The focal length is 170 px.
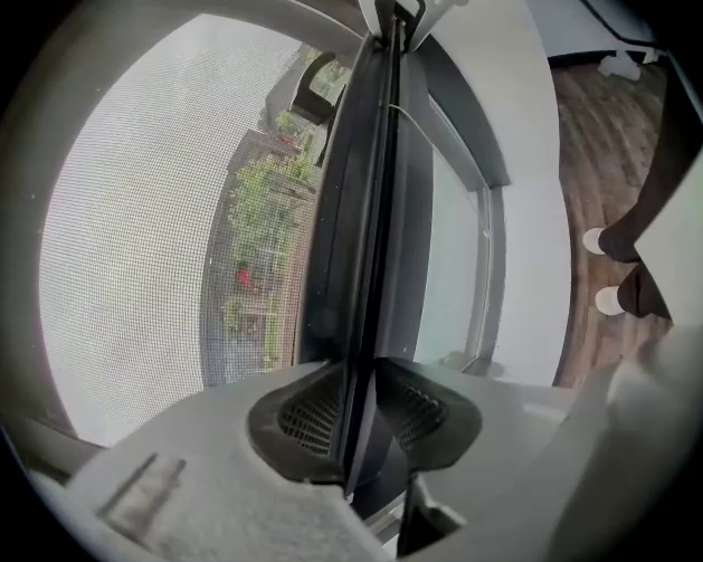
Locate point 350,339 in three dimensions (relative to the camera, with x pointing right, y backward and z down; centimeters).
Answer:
(-0.1, -11.3, 4.0)

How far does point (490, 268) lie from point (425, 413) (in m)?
0.917

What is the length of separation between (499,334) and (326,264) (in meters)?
0.934

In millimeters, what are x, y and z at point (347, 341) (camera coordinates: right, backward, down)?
(-3, -112, 42)

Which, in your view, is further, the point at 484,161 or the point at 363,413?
the point at 484,161

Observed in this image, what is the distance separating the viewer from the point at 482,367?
62.2 cm

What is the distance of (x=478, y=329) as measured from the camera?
703 millimetres

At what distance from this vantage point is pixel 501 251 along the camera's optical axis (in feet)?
2.143

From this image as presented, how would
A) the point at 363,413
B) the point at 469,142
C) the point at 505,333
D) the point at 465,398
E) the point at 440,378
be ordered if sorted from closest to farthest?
1. the point at 465,398
2. the point at 440,378
3. the point at 363,413
4. the point at 469,142
5. the point at 505,333

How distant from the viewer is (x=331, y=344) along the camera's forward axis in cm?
10.9

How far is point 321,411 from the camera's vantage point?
8.1 cm

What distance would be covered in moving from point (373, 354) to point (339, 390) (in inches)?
1.35

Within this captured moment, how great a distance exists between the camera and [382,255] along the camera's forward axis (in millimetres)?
123

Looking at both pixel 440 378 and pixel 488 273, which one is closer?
pixel 440 378

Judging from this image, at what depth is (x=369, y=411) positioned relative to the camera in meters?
0.107

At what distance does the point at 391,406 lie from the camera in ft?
0.305

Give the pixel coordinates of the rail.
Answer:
(364, 240)

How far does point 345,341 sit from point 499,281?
35.36 inches
